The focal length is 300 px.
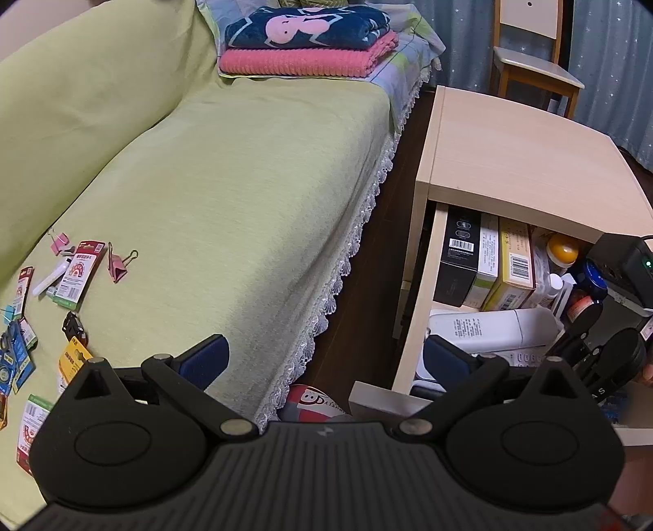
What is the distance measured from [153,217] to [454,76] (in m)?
1.570

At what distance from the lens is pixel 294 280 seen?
1.395ft

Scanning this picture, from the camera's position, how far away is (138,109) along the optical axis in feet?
2.098

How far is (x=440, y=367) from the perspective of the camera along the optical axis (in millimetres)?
115

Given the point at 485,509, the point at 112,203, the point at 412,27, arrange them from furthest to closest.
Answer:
the point at 412,27, the point at 112,203, the point at 485,509

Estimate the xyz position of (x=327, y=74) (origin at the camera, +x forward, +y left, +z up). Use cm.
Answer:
(68.1, 0.2, 49.7)

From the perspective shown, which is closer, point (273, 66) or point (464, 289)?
point (464, 289)

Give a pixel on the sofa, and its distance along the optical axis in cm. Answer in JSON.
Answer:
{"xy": [229, 213], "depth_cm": 41.2}

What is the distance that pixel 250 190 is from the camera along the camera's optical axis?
17.10 inches

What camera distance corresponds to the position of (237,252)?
375 mm

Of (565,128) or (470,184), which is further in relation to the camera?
(565,128)

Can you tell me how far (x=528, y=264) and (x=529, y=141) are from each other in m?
0.207

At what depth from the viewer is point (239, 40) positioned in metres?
0.670

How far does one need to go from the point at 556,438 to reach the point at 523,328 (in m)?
0.305

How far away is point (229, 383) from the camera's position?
34.1cm

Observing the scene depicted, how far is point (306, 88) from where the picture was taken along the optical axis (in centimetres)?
67.3

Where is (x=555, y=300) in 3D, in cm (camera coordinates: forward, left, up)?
(31.6, -29.4, -4.3)

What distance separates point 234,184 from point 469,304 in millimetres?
376
